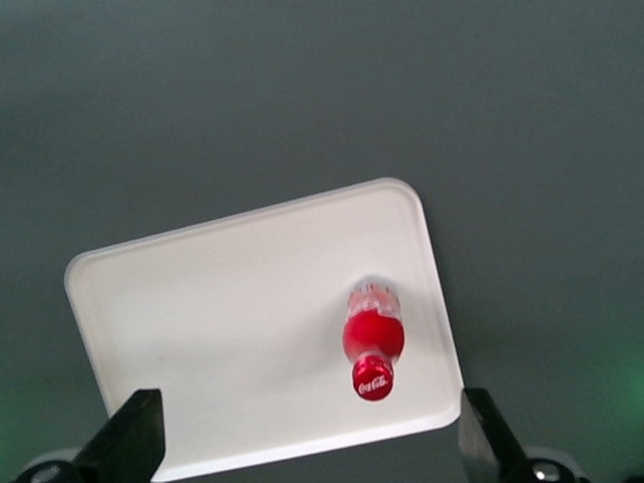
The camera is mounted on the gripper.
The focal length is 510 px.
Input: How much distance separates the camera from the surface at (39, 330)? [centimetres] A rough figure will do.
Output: ~55 centimetres
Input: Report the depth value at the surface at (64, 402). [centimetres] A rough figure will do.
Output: ~57 centimetres
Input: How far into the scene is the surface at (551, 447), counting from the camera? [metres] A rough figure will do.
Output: ~0.55 metres
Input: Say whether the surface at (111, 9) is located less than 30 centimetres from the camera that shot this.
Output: No
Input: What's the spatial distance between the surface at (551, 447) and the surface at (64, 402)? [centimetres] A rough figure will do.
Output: ~54 centimetres
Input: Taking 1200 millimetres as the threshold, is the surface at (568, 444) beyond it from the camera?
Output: No
